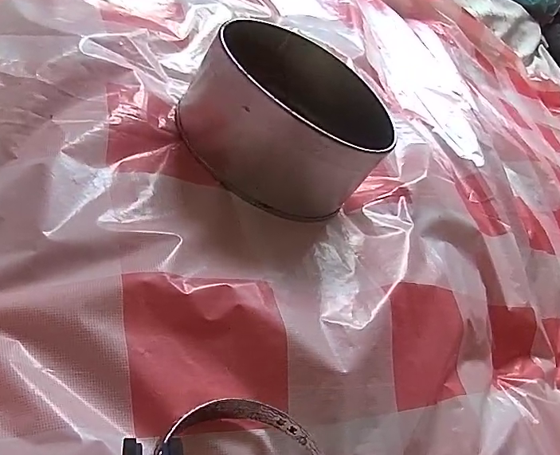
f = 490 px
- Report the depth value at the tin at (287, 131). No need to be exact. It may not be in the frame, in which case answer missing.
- 8 inches
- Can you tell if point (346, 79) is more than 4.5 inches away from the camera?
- Yep
